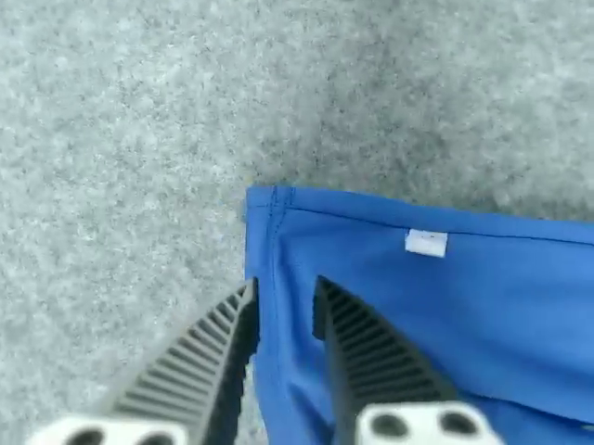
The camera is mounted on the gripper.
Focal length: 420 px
Lengthwise, the small white tag at (426, 243) comes in at around 1.5cm.
In camera coordinates, the small white tag at (426, 243) has a depth of 15.5cm.
